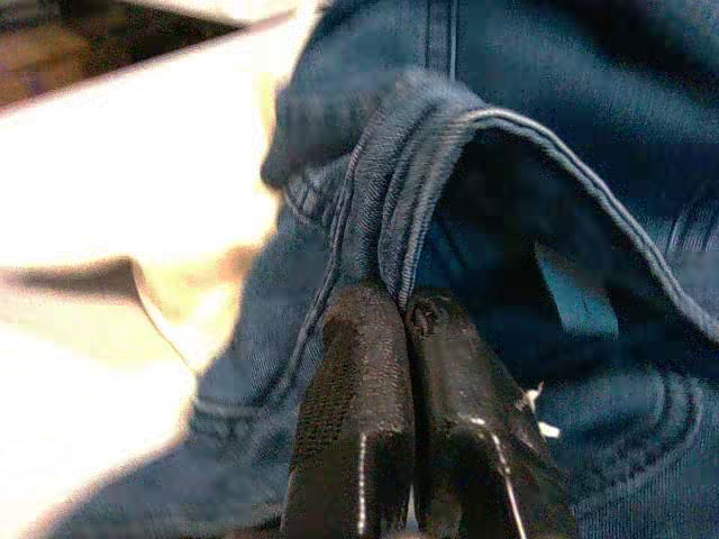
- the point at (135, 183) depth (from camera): 290 millimeters.
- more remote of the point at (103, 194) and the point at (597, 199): The point at (103, 194).
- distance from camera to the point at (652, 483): 107 millimeters.
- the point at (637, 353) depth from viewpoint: 114 millimeters.
